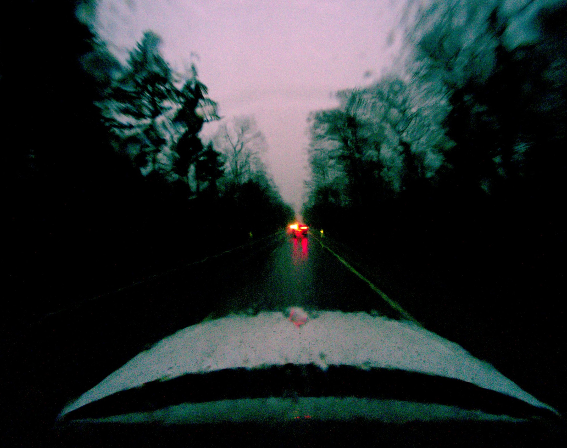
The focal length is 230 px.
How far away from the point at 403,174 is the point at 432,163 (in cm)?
546

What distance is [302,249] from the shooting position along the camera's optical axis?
29.3m

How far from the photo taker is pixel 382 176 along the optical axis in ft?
75.8

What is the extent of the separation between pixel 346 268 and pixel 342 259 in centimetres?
187

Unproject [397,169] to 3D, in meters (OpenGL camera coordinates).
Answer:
(9.77, 4.63, -19.23)

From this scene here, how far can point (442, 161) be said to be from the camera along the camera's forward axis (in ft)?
42.7

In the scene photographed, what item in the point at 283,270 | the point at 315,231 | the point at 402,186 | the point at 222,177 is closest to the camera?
the point at 283,270

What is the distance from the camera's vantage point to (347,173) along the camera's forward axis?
34.7 meters

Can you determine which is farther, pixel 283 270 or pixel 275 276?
pixel 283 270

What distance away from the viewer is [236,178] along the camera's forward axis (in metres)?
43.7

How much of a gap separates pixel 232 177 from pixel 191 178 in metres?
18.7

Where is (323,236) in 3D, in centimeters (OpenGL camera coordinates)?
(469, -148, -2674)

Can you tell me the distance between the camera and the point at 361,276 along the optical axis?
22.3 feet

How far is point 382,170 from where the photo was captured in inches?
915

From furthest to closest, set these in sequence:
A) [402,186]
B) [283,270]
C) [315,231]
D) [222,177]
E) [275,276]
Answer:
1. [222,177]
2. [315,231]
3. [402,186]
4. [283,270]
5. [275,276]

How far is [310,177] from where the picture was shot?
116 ft

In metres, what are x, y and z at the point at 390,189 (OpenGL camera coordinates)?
(10.63, 3.33, -22.36)

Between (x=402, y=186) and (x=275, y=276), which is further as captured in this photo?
(x=402, y=186)

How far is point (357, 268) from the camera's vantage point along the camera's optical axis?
7868 millimetres

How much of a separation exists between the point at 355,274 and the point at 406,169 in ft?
51.2

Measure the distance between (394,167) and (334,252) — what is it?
1117 centimetres

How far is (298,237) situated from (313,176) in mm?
10711

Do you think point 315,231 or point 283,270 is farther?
point 315,231
